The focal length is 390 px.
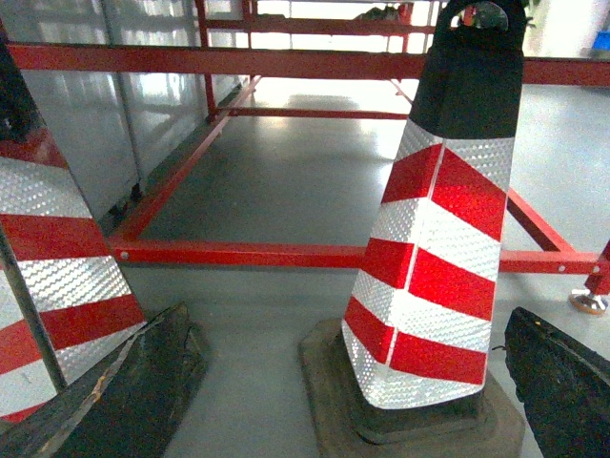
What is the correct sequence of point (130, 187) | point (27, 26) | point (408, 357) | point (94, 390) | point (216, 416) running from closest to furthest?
1. point (94, 390)
2. point (408, 357)
3. point (216, 416)
4. point (27, 26)
5. point (130, 187)

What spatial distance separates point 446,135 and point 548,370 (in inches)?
15.46

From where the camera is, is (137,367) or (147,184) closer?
(137,367)

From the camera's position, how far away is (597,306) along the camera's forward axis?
93.4cm

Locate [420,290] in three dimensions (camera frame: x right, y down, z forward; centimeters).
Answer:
(14.2, 7.0, 51.4)

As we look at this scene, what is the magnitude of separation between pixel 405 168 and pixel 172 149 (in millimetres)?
1307

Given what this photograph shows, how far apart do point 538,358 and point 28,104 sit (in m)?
0.542

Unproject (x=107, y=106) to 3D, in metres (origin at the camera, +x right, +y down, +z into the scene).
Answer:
(-0.580, -0.370, 1.077)

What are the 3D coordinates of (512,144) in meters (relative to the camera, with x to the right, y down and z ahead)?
(0.234, -0.111, 0.453)

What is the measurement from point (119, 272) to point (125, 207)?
0.727 m

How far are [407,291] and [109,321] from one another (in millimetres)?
438

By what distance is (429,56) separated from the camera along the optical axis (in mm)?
455

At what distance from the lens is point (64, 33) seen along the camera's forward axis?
90.5cm

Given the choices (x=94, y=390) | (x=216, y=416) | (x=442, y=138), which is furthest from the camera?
(x=216, y=416)

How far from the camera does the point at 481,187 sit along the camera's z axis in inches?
18.34

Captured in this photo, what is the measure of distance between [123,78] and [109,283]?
0.832 m

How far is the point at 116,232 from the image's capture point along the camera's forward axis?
0.930 meters

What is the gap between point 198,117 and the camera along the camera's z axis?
6.297 ft

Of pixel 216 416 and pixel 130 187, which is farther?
pixel 130 187

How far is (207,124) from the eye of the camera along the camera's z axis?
203.9 centimetres

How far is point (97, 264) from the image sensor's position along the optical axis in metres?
0.550

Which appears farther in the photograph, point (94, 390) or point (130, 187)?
point (130, 187)

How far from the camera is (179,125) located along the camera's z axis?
1.649m
